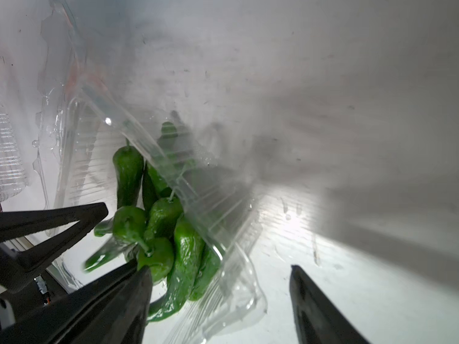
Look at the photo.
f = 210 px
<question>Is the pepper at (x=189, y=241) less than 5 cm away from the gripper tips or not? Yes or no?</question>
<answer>Yes</answer>
